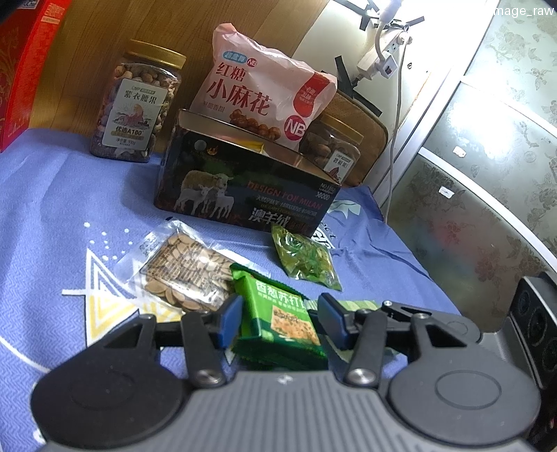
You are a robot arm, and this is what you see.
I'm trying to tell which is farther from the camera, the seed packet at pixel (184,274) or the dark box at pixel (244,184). The dark box.
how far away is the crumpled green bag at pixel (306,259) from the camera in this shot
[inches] Roughly 10.8 inches.
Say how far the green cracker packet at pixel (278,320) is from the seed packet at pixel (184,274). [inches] Roughly 2.9 inches.
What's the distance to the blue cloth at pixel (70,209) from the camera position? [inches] Roughly 6.1 inches.
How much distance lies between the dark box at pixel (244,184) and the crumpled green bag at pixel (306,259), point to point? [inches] Roughly 4.0 inches.
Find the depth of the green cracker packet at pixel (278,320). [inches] Roughly 5.9 inches.
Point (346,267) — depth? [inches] Roughly 12.8 inches.
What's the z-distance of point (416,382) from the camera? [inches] Roughly 2.1 inches.
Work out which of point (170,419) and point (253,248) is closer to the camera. Point (170,419).
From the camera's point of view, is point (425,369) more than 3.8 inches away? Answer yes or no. No.
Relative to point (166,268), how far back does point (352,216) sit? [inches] Roughly 13.7 inches.
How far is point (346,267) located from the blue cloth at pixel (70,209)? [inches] Roughly 12.2 inches.
